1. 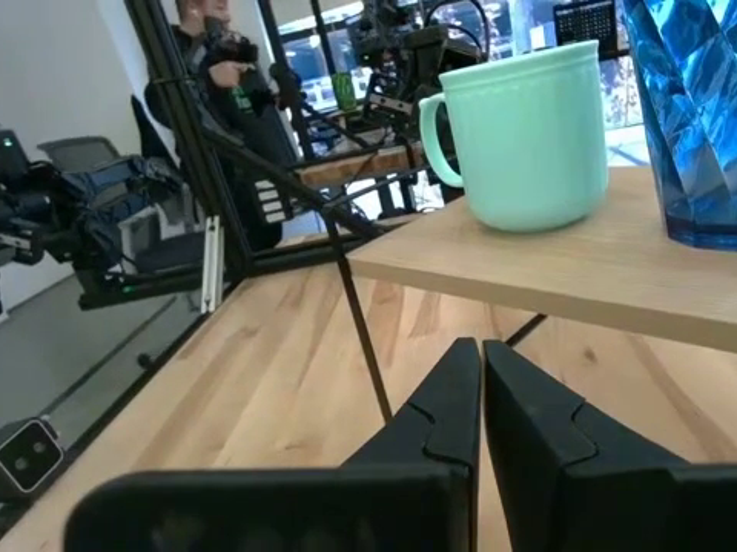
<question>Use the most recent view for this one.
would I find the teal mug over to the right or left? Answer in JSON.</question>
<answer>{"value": "right"}</answer>
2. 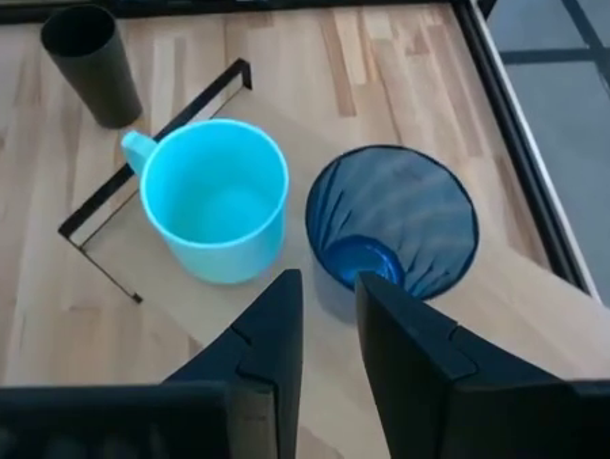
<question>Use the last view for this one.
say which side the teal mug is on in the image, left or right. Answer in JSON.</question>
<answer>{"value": "left"}</answer>
